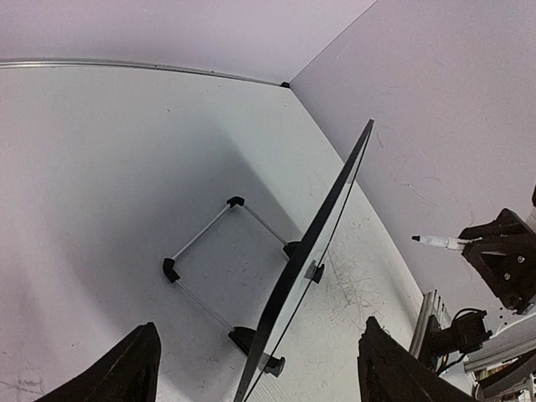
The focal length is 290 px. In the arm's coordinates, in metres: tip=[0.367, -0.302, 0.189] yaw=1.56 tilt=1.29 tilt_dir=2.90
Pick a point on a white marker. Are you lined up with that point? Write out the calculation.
White marker: pixel (450, 243)
Going straight down, the gripper lands at: (127, 370)
Offset right in the image ≈ 0.170 m
Offset up in the image ≈ 0.084 m
Image right, in the arm's axes = (cos(yaw), sin(yaw)) = (cos(1.56), sin(1.56)) = (0.011, 1.000)
Image up, in the arm's axes = (-sin(yaw), cos(yaw)) = (-1.000, 0.011)
Move = offset right · image right + offset up · image up = 0.170 · (0.011, 1.000) + 0.084 · (-1.000, 0.011) = (-0.082, 0.171) m
Goal = tip + move = (0.367, -0.302) + (-0.082, 0.171) = (0.285, -0.131) m
Length of the move = √((-0.082)² + 0.171²) = 0.190 m
Lined up (within 0.02 m)? 0.190 ≥ 0.02, so no
